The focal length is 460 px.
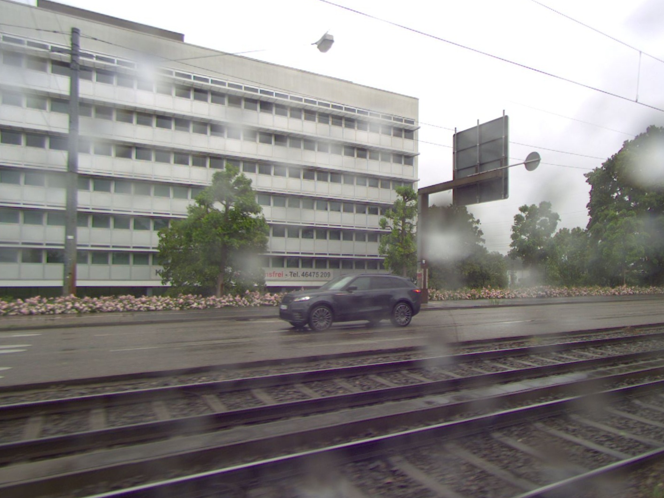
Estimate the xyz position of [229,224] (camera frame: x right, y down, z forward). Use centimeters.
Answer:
(-475, -108, 2209)

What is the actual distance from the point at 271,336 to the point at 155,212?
40.2m

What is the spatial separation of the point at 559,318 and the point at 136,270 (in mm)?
42381

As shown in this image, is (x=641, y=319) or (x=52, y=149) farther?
(x=52, y=149)

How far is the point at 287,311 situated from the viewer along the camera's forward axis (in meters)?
14.0

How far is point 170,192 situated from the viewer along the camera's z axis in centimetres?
4943

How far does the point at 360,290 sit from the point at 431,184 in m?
10.8

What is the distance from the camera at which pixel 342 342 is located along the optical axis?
10652 mm

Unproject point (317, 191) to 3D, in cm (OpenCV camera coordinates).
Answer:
(-157, -652, 5532)

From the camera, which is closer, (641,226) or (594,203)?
(641,226)

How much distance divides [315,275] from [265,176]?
41.3 ft

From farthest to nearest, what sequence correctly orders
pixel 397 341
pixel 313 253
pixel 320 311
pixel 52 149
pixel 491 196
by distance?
pixel 313 253, pixel 52 149, pixel 491 196, pixel 320 311, pixel 397 341

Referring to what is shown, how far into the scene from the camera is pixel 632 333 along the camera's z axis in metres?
11.5

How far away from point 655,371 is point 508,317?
813cm

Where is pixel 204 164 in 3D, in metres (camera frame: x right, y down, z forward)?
(-13.62, -8.74, 50.94)

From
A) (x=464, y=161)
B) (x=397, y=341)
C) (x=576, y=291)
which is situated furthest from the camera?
(x=576, y=291)

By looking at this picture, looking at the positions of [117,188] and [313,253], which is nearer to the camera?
[117,188]

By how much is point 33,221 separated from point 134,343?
4075 cm

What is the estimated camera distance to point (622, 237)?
36515 millimetres

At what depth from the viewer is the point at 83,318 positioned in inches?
622

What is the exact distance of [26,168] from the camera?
44.2 meters

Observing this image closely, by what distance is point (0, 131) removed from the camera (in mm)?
43394

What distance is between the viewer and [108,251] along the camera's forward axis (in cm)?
4680
